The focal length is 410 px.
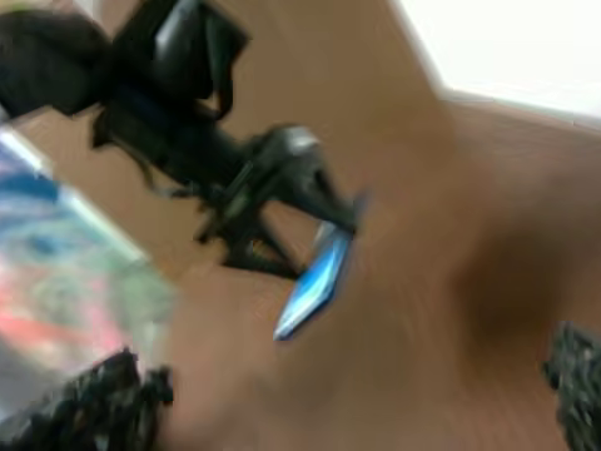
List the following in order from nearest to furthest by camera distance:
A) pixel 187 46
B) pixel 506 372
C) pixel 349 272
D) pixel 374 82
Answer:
pixel 187 46 → pixel 506 372 → pixel 349 272 → pixel 374 82

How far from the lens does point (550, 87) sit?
0.533 m

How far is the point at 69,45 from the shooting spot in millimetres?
266

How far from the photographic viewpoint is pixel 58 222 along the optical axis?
37.53 inches

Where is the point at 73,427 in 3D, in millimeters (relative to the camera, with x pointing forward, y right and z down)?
(75, -40, 36)

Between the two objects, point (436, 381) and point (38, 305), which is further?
point (38, 305)

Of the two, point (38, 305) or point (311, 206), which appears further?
point (38, 305)

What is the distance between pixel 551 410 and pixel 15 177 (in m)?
1.064

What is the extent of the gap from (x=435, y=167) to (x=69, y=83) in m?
0.560

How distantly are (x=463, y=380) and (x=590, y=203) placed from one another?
23.7cm

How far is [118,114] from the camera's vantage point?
0.964 feet

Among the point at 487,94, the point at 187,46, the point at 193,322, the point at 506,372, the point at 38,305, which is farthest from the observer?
the point at 38,305

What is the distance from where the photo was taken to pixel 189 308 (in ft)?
2.874

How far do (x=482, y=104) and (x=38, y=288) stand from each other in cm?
107.8

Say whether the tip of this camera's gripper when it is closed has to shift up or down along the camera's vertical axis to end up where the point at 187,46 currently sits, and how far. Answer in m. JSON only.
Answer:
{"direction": "up", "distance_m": 0.153}

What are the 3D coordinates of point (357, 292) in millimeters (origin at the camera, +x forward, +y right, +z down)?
(552, 79, 91)

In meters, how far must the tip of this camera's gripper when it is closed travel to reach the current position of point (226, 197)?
0.228

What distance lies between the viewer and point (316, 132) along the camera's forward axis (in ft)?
3.077

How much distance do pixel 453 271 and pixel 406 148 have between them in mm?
408

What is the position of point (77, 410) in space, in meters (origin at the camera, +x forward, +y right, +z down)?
(0.075, -0.040, 0.033)

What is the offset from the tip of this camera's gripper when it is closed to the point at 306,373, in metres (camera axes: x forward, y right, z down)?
(0.399, 0.001, 0.145)

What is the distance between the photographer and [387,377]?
41.1cm

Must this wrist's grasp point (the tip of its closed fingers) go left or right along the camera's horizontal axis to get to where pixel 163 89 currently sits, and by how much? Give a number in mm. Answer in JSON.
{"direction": "left", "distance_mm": 103}

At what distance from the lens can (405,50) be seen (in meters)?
0.886

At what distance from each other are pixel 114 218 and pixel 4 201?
0.725 feet

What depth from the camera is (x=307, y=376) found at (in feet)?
1.605
